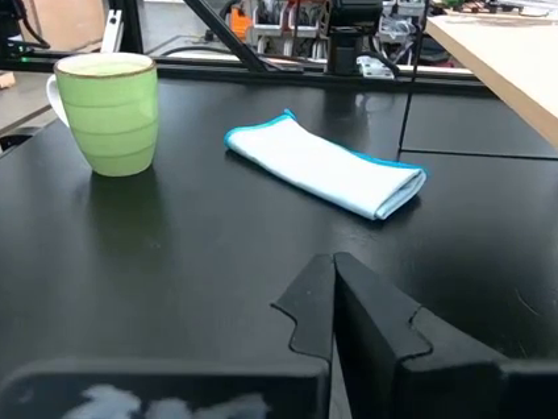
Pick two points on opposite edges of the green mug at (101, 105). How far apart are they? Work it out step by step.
Real span ≈ 12.2 cm
Endpoints: (101, 53), (101, 174)
Apparent span = 174 - 53 = 121 px
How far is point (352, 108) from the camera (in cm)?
64.0
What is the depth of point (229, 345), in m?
0.262
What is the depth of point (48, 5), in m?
2.975
